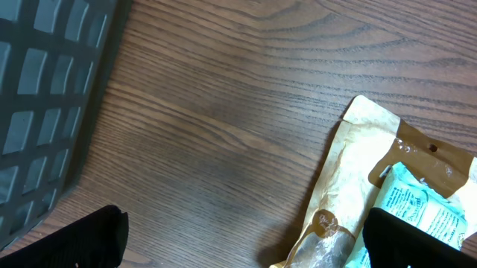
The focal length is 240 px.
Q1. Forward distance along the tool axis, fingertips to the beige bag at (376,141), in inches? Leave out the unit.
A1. 4.2

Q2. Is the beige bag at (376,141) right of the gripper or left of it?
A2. right

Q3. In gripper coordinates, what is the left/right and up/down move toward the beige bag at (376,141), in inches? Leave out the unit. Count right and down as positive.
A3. 4.5, 0.8

